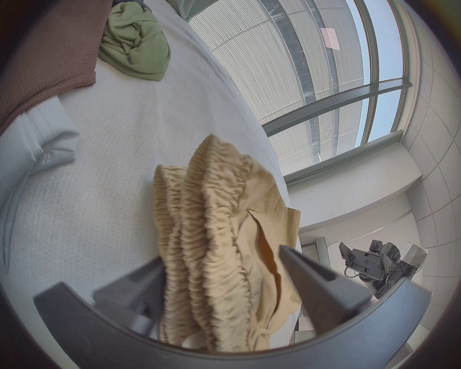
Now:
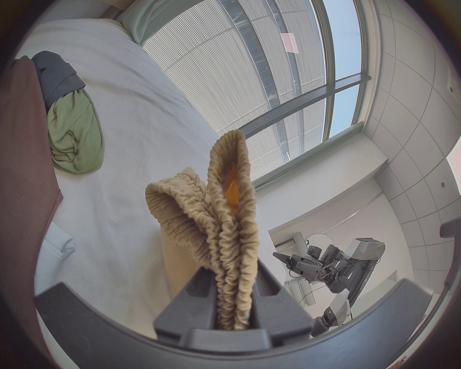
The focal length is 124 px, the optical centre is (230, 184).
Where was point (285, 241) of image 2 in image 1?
[307, 244]
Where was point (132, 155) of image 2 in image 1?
[195, 90]
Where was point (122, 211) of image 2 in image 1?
[180, 137]
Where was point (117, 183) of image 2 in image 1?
[177, 105]
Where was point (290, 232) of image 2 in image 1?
[313, 236]
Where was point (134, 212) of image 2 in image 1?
[195, 146]
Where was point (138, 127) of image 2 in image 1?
[199, 73]
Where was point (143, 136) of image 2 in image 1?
[204, 82]
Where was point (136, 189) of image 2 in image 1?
[198, 122]
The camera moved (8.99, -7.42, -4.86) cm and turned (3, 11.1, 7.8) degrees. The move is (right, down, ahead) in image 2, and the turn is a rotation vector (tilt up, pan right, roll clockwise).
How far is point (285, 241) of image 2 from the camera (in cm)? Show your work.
In image 1: (307, 244)
Lens distortion: too large to triangulate
Depth ≈ 226.6 cm
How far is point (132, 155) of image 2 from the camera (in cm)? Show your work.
In image 1: (195, 90)
Lens distortion: too large to triangulate
Depth ≈ 21.0 cm
